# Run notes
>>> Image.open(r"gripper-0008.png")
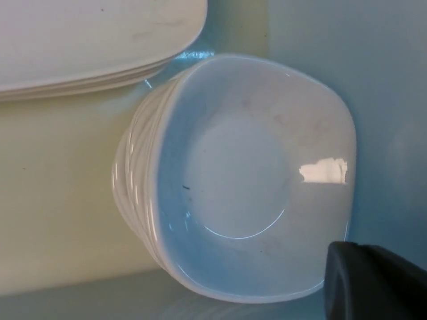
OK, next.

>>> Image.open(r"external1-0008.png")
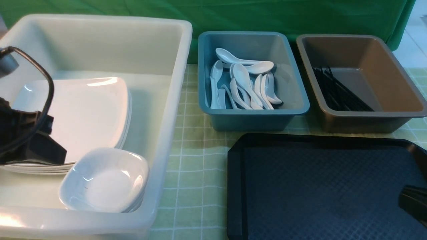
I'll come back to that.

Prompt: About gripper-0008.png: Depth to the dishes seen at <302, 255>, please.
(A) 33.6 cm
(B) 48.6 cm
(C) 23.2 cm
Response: (C)

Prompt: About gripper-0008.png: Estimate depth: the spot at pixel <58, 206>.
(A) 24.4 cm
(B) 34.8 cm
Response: (A)

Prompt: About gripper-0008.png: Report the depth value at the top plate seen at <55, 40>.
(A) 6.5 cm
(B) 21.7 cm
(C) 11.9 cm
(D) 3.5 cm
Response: (B)

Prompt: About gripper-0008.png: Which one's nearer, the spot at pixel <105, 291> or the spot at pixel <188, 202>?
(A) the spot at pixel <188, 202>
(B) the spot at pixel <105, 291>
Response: (A)

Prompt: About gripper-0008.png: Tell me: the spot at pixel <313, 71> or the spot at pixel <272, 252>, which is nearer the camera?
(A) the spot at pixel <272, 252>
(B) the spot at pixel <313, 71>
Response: (A)

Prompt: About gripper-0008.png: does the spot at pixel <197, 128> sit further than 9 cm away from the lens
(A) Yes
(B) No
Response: (A)

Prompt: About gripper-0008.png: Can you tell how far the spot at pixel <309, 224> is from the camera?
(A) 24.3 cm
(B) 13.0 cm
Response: (A)

